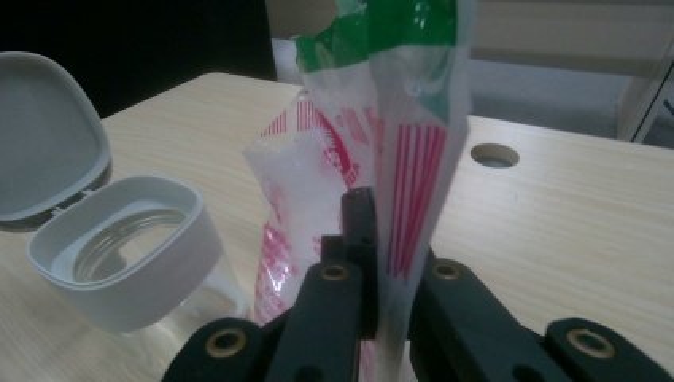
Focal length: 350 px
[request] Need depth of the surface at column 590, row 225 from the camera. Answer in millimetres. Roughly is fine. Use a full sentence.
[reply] The surface at column 590, row 225 is at a depth of 286 mm.
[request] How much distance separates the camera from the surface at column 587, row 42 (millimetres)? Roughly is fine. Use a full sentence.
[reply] Looking through the camera, the surface at column 587, row 42 is about 1296 mm away.
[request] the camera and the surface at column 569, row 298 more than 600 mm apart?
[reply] no
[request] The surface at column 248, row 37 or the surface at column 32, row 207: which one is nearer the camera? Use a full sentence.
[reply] From the camera's viewpoint, the closer of the surface at column 248, row 37 and the surface at column 32, row 207 is the surface at column 32, row 207.
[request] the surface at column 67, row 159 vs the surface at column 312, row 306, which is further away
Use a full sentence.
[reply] Of the surface at column 67, row 159 and the surface at column 312, row 306, the more distant from the viewpoint is the surface at column 67, row 159.
